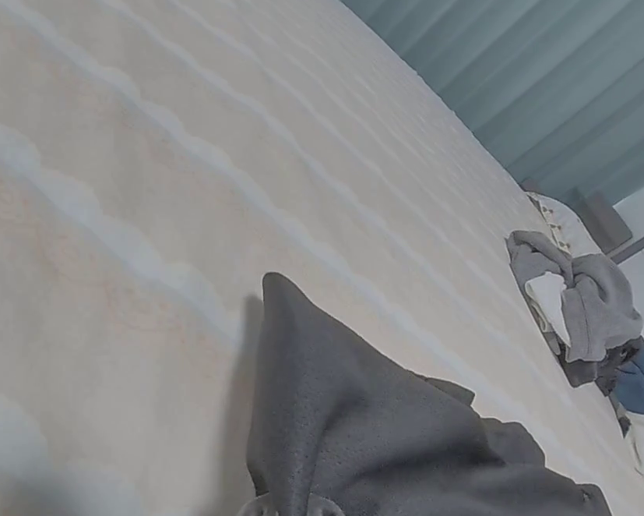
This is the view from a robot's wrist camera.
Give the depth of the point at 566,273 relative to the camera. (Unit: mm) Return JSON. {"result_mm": 531}
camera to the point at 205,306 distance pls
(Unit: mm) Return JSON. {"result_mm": 141}
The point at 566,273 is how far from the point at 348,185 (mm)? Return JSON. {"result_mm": 412}
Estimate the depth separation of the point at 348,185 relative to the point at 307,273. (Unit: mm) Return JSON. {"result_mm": 95}
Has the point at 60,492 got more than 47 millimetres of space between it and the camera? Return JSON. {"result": true}
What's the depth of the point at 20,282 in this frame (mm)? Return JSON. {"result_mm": 97}
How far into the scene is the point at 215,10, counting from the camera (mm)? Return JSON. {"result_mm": 328}
